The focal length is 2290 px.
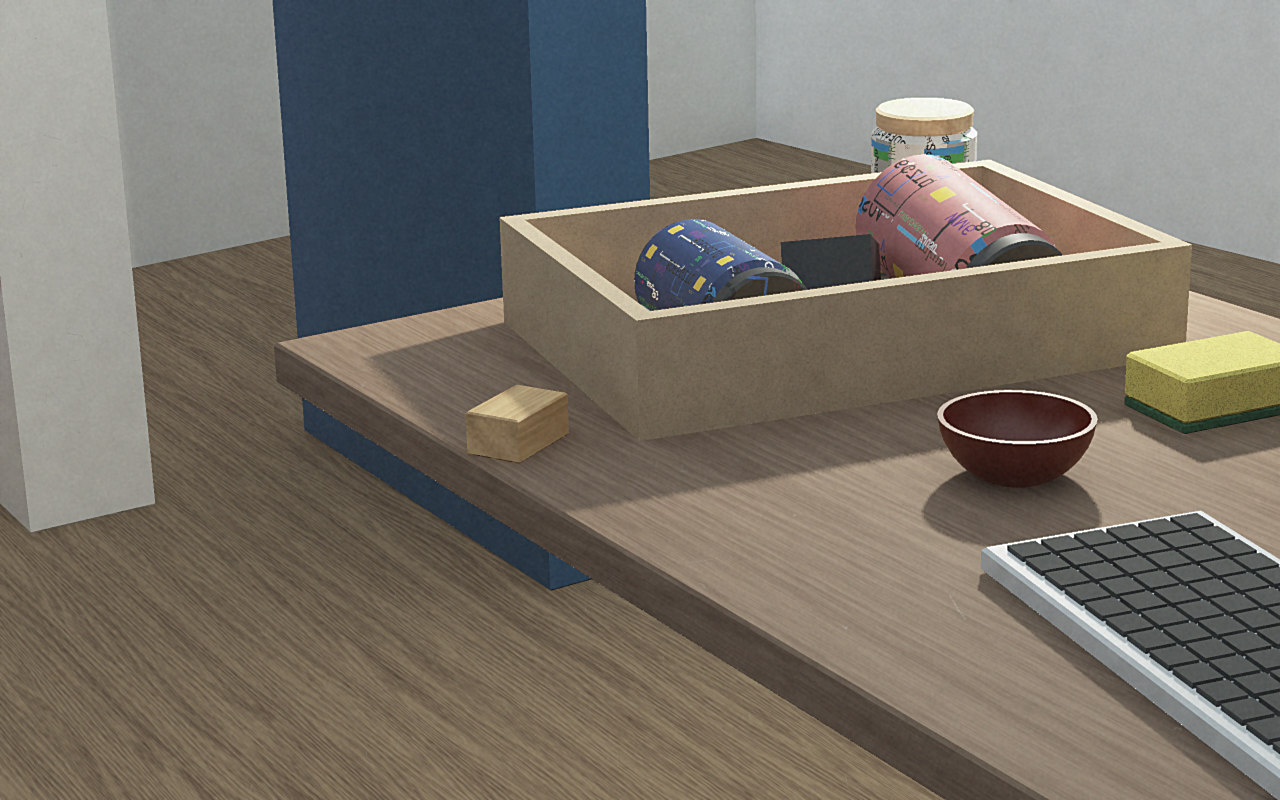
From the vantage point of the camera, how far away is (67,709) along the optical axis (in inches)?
122.08

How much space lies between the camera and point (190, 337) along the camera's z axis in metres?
4.670

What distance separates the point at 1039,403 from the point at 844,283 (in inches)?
8.69

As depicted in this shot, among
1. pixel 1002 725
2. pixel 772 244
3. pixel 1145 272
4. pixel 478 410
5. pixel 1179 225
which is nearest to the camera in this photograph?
pixel 1002 725

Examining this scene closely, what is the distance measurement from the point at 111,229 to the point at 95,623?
0.656 metres

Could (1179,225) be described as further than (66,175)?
Yes

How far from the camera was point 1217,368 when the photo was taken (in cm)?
135.5

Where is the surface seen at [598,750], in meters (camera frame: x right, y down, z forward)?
(-0.054, 0.453, 2.958)

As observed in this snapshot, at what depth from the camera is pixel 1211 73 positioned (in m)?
5.034

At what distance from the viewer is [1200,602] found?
3.557ft

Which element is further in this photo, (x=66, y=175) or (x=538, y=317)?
(x=66, y=175)

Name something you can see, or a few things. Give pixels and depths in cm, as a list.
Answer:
- sponge (1206, 382): 134.2 cm
- bowl (1016, 425): 131.9 cm

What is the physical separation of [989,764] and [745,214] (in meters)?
0.705

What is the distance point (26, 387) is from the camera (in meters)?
3.620

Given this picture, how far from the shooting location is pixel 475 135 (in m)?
3.346

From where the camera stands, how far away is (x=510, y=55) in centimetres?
321.1

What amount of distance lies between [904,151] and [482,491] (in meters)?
0.545

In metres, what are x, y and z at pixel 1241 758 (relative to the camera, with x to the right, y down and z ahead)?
(0.252, 0.150, 0.958)
